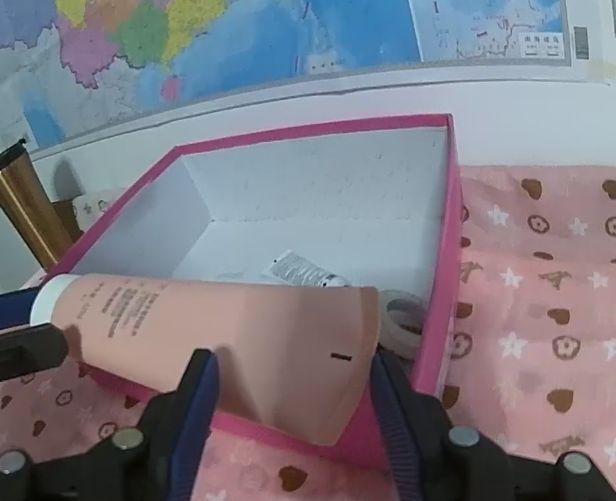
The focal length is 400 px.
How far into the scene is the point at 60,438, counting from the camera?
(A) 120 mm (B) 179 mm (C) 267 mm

C

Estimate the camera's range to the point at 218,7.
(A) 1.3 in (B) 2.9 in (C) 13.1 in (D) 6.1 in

C

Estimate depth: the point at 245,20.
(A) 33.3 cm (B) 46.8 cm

A

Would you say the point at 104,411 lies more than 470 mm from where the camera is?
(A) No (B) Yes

A

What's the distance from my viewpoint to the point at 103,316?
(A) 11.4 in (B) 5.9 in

B

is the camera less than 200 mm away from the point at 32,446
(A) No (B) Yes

A

